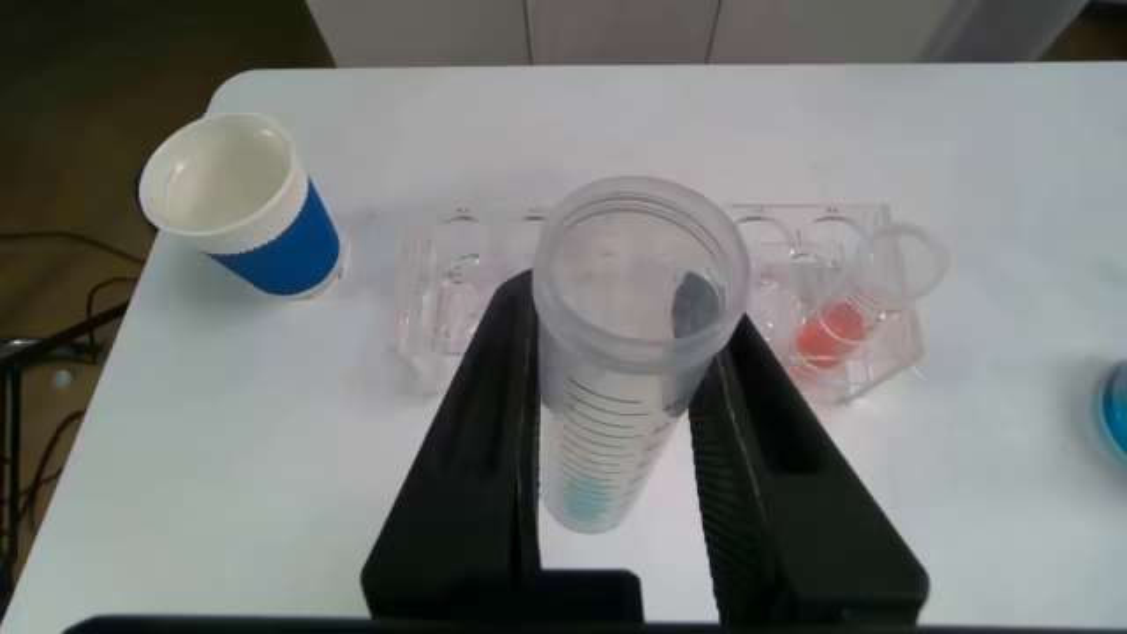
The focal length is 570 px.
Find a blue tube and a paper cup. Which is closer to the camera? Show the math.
Blue tube: pixel (627, 353), depth ~ 8.7 cm
Paper cup: pixel (242, 208), depth ~ 28.7 cm
Depths: 8.7 < 28.7
Closer to the camera: blue tube
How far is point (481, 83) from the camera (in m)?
0.42
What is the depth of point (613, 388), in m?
0.10
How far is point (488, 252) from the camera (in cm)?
28.2
